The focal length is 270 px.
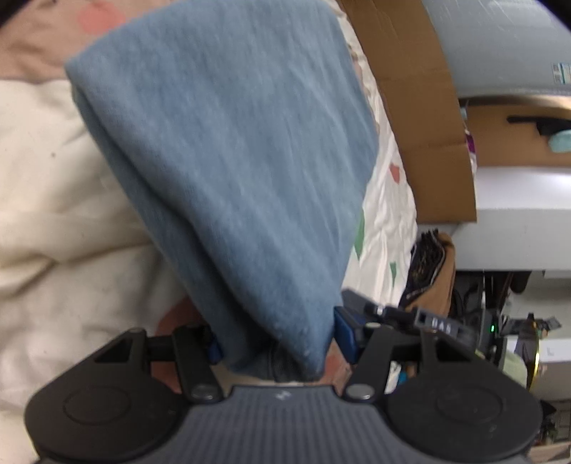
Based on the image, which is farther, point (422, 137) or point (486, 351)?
point (422, 137)

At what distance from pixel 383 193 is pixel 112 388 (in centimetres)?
51.8

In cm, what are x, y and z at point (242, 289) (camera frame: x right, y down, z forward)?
(-1.5, 1.4, 9.9)

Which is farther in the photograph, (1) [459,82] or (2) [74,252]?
(1) [459,82]

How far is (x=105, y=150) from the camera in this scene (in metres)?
0.067

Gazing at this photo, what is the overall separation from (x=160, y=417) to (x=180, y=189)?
0.067m

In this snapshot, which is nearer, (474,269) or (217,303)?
(217,303)

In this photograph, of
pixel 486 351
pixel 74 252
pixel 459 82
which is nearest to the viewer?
pixel 74 252

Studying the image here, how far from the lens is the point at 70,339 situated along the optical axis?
10.0cm

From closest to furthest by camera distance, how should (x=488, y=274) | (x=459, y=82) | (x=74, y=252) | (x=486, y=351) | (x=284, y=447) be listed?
(x=284, y=447) → (x=74, y=252) → (x=486, y=351) → (x=459, y=82) → (x=488, y=274)

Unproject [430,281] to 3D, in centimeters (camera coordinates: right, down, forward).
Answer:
(33.6, 6.4, 53.1)

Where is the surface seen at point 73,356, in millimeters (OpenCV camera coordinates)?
(-111, 56, 100)

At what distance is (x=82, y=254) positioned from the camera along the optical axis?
10.5 cm

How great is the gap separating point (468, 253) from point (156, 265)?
88.2 cm

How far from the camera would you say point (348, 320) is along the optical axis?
0.392 ft

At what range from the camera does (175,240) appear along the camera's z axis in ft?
0.290

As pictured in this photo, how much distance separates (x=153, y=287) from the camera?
0.450 ft

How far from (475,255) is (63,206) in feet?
3.107

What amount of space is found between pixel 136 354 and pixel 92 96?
84 millimetres

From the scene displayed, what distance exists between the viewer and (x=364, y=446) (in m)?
0.041

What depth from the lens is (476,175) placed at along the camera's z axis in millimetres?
752

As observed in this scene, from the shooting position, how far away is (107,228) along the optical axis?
0.369 feet

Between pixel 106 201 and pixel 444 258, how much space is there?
669mm
